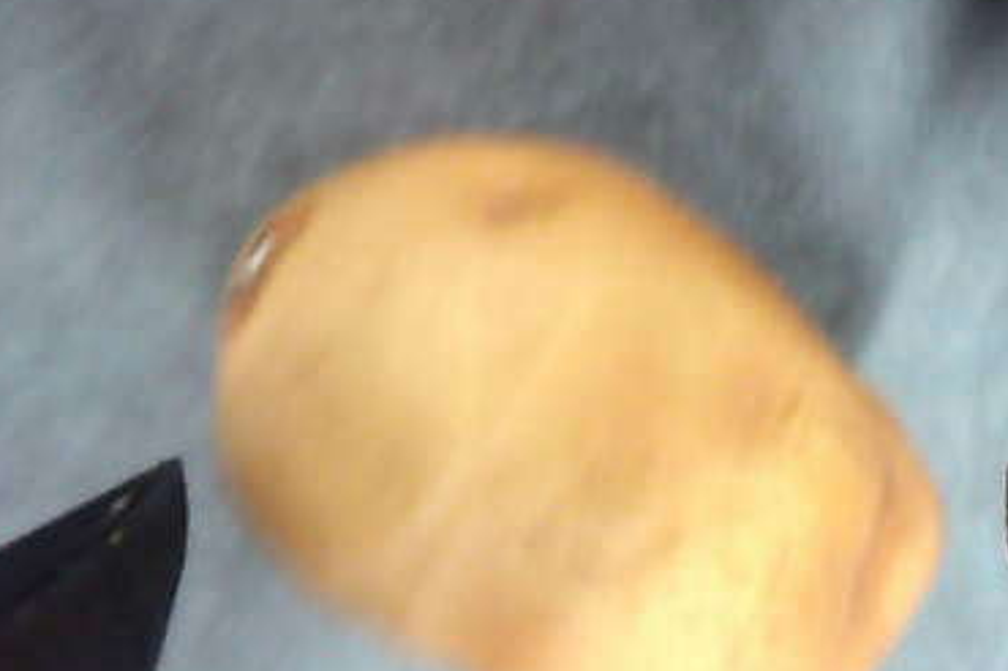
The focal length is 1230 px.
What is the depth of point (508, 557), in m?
0.124
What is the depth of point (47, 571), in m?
0.103
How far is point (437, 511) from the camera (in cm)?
12.2
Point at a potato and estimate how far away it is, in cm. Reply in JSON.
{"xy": [535, 426], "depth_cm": 12.0}
